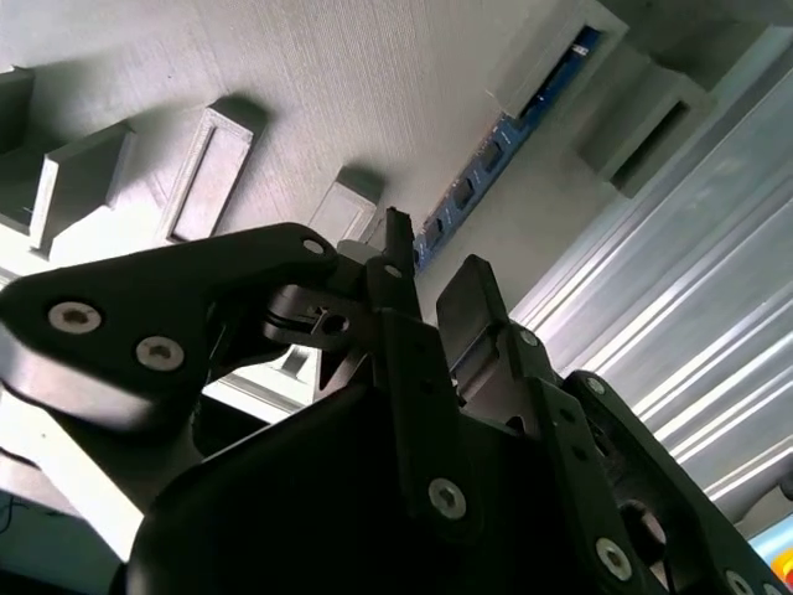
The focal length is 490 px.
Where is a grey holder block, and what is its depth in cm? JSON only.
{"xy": [229, 130], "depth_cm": 16.0}
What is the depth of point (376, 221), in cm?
18.8
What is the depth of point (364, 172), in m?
0.177
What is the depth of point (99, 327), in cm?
7.0
